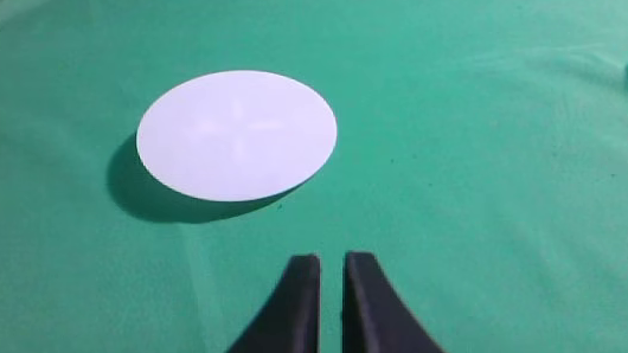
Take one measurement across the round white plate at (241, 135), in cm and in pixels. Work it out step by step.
True span: about 11.8 cm
Edges: (136, 135), (335, 135)
Span in pixels = 335 - 136 = 199 px
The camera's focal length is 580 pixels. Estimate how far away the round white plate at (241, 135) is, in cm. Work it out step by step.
Distance from the camera = focal length * true span / span in pixels = 580 * 11.8 / 199 = 34.4 cm
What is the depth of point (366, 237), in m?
0.286
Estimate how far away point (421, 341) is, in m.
0.085
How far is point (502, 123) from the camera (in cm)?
33.8
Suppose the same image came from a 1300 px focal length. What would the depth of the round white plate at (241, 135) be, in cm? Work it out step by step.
Distance from the camera = focal length * true span / span in pixels = 1300 * 11.8 / 199 = 77.1 cm
